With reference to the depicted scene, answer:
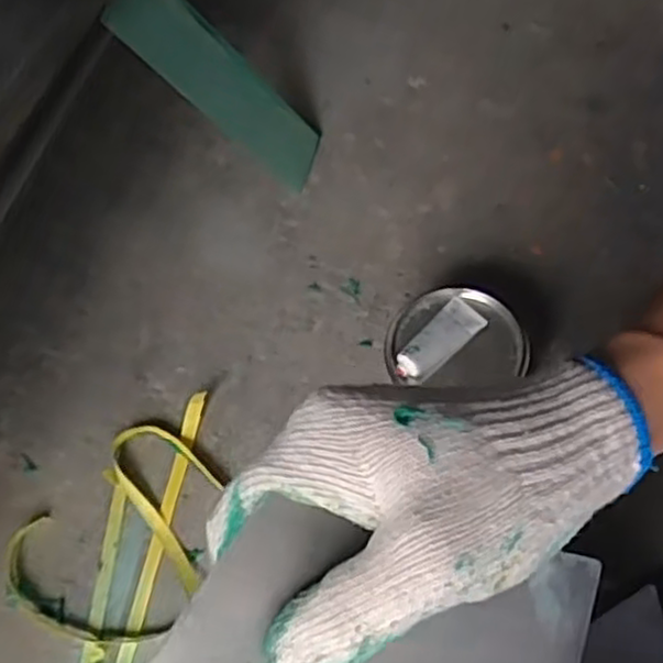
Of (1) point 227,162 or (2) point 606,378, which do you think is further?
(1) point 227,162

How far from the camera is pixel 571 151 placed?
1.022 m

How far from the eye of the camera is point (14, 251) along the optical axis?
1.077 m

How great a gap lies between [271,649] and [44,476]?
73.8 cm

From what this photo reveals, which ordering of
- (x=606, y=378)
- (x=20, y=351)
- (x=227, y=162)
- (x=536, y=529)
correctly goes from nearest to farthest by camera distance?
(x=536, y=529) < (x=606, y=378) < (x=20, y=351) < (x=227, y=162)

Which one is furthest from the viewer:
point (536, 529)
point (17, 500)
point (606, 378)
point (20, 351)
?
point (20, 351)

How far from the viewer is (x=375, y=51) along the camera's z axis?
1.119m

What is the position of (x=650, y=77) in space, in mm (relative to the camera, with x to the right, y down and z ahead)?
(444, -354, 1062)

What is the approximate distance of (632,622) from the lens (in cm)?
34.4

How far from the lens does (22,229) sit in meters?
1.080

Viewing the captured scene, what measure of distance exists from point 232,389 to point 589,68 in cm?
66.4

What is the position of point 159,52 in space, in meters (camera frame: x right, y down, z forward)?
(-0.179, -0.297, 0.880)

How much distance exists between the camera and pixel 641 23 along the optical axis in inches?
43.02

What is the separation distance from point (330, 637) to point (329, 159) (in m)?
0.886

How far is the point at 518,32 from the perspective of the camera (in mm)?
1091

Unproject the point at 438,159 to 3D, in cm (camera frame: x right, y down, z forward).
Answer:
(13.9, -22.2, 102.1)

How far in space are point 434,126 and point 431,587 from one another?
918 mm

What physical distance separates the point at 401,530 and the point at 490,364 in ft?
1.994

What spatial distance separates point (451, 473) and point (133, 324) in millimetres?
803

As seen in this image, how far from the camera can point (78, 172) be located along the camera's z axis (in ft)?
3.560

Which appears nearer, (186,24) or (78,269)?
(186,24)

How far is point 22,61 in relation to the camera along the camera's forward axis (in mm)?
741

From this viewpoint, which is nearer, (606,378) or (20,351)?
(606,378)
